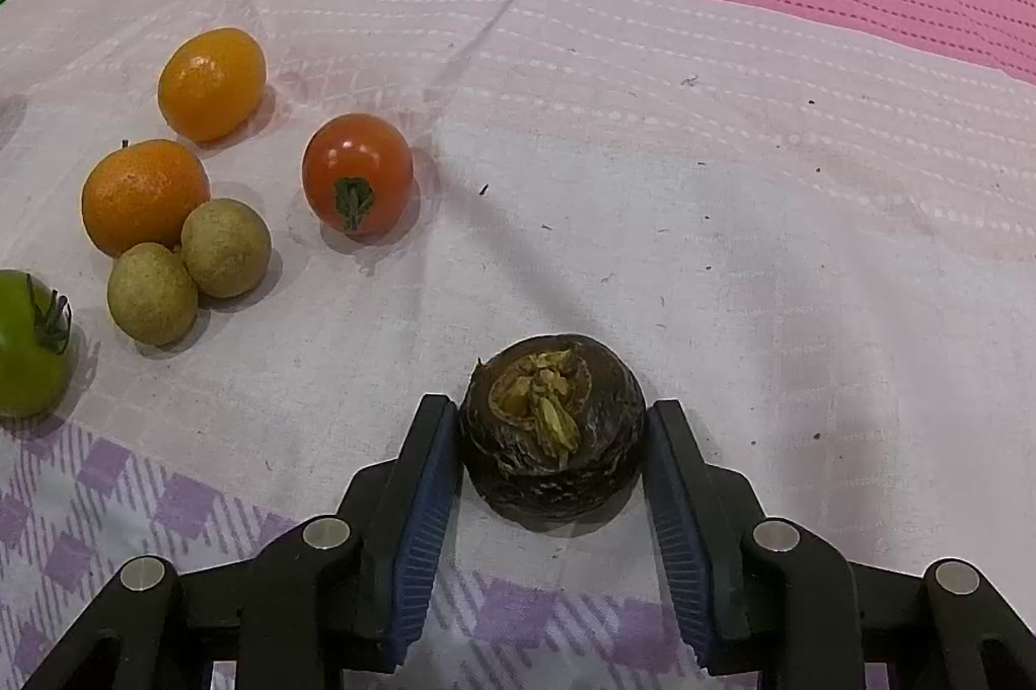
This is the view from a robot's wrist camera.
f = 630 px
- In image coordinates where y increases downward, which object has the bigger y value: the red tomato seen at [355, 161] or the dark fruit seen at [552, 417]?
- the dark fruit
- In the horizontal range covered by the green tomato seen at [12, 326] and the dark fruit seen at [552, 417], is the green tomato seen at [12, 326] at the left or right end?
- left
- Which side of the dark fruit seen at [552, 417], right or left from the camera's view, can a gripper come in from sideways with no risk of bumping the green tomato seen at [12, 326]?
- right
- Which is nearer to bumping into the top border of the picture: the green tomato seen at [12, 326] or the red tomato seen at [355, 161]?
- the red tomato
- To tow the red tomato seen at [355, 161] closer to the centre of the photo, which side of it should the rope be tied to, right or left?
- right
